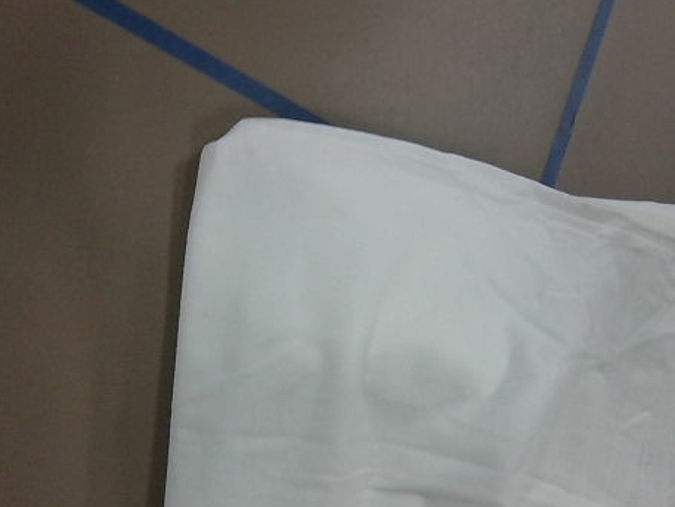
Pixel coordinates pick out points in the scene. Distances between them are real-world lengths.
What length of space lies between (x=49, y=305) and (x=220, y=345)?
0.241 ft

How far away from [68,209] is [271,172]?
90 mm

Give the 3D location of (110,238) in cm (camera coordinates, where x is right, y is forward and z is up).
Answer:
(-9.8, 29.4, 0.6)

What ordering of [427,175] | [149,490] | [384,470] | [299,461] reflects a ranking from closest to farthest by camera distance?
[149,490] → [299,461] → [384,470] → [427,175]

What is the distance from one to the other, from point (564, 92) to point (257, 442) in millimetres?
257

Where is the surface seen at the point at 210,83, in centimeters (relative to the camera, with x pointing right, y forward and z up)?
(-5.9, 31.9, 7.8)

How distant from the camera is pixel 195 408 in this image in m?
0.297

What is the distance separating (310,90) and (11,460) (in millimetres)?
212

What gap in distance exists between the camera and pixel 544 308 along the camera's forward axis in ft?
1.228

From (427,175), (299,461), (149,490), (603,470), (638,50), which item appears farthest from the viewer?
(638,50)

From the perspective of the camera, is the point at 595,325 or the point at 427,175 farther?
the point at 595,325

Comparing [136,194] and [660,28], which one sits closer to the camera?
[136,194]

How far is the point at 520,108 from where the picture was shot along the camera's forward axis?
0.384m

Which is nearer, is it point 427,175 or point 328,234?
point 328,234

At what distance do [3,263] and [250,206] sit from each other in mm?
106

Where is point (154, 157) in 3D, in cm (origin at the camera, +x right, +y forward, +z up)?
(-8.1, 30.5, 4.3)

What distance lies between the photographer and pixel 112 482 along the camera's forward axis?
289 mm

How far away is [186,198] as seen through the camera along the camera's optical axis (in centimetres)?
30.8

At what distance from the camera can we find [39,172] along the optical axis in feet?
0.935

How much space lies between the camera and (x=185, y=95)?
12.36 inches

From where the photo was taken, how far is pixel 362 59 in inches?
13.75

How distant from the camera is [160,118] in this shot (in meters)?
0.308

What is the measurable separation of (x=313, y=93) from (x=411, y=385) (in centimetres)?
15.0
